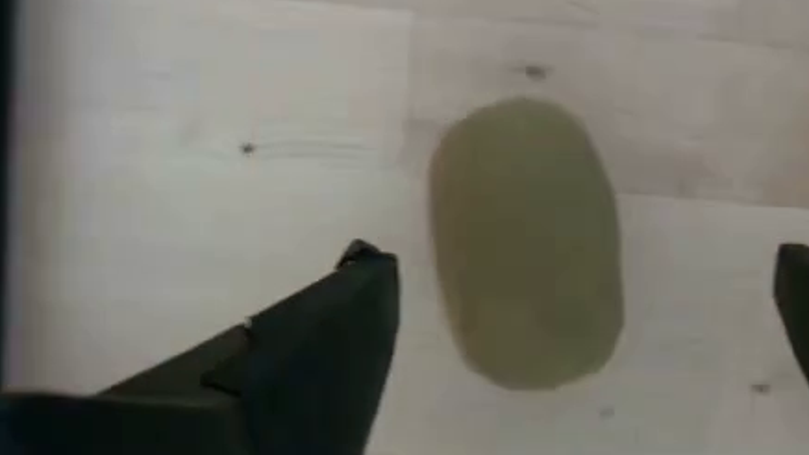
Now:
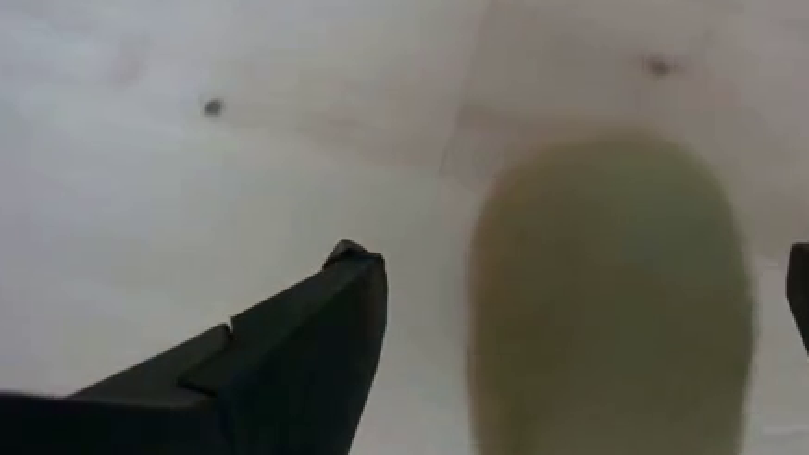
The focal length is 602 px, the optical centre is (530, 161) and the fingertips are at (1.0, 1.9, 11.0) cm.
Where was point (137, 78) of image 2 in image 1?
[194, 137]
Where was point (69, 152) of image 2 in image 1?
[156, 195]
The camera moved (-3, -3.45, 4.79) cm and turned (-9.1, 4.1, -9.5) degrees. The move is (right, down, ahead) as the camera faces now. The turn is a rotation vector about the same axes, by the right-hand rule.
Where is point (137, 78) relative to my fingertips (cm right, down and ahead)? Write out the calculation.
Match in image 1: (194, 137)
Lens distortion: small
Corrected for the turn = (194, 137) rotated by (9.1, -4.1, 9.5) degrees = (142, -27)
Shift in y = -27 - 78 = -105 px
Pixels from centre = -27 - 161 = -188 px
Depth = (focal length · move down - pixels from centre · move ahead) / shift = (602 · (-3.45) - (-188) · 4.79) / (-105) = (-2076.9 - (-900.52)) / (-105) = -1176.38 / (-105) = 11.2 cm
Right of the camera = (x - centre x) · depth / focal length = (137 - 530) · 11.2 / 602 = -7.3 cm
Down from the camera = (y - centre y) · depth / focal length = (78 - 161) · 11.2 / 602 = -1.5 cm
From the fingertips = (right, down, depth) - fingertips = (-7.3, -1.5, 11.2) - (1.0, 1.9, 11.0) = (-8.3, -3.4, 0.2) cm
If I closed now, would that point be between the fingertips? no
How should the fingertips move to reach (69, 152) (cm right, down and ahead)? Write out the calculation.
Match in image 1: (156, 195)
Lens distortion: small
Corrected for the turn = (156, 195) rotated by (9.1, -4.1, 9.5) degrees = (96, 29)
Shift in y = 29 - 152 = -123 px
Pixels from centre = 29 - 161 = -132 px
Depth = (focal length · move down - pixels from centre · move ahead) / shift = (602 · (-3.45) - (-132) · 4.79) / (-123) = (-2076.9 - (-632.28)) / (-123) = -1444.62 / (-123) = 11.7 cm
Right of the camera ≈ -9.1 cm
Down from the camera ≈ -0.2 cm
From the fingertips = (right, down, depth) - fingertips = (-9.1, -0.2, 11.7) - (1.0, 1.9, 11.0) = (-10.1, -2.1, 0.7) cm
If I closed now, would that point be between the fingertips? no
